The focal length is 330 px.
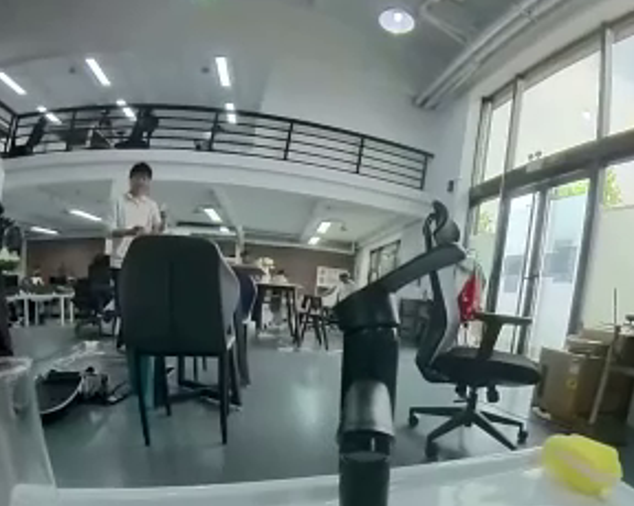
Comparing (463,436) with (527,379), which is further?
(463,436)

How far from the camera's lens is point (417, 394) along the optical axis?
2083 mm

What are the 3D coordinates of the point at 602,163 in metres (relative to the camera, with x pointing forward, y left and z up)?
(2.733, -2.683, 1.176)

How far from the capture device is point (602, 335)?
1743 millimetres

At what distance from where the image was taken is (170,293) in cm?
123.5

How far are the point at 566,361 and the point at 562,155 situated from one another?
106.31 inches

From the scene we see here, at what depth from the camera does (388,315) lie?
0.217 metres

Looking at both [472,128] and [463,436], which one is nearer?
[463,436]

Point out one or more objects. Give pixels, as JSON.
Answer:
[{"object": "tall clear glass cup", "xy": [9, 463]}]

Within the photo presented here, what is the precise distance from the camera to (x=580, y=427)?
4.691ft

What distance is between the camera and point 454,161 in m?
5.490

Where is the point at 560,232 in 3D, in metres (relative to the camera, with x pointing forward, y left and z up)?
(3.207, -2.615, 0.437)

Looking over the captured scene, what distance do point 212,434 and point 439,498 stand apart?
4.721 feet

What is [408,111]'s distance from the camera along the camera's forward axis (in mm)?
6400

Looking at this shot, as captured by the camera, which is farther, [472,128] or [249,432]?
[472,128]

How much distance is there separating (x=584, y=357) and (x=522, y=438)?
796 millimetres

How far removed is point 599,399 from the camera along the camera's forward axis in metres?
1.486

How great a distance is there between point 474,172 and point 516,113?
1.167 m
